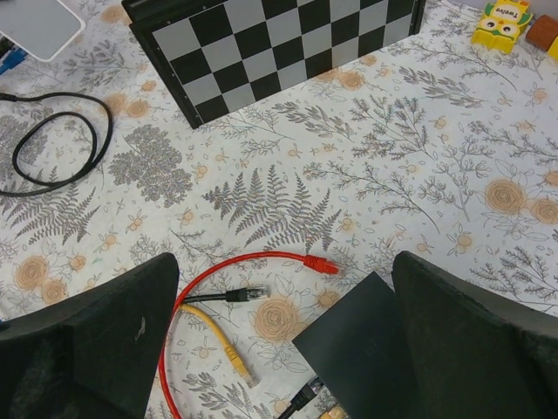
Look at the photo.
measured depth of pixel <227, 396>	0.349 m
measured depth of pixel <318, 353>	0.329 m
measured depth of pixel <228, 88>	0.442 m
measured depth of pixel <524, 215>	0.369 m
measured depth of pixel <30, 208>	0.471 m
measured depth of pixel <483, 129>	0.413 m
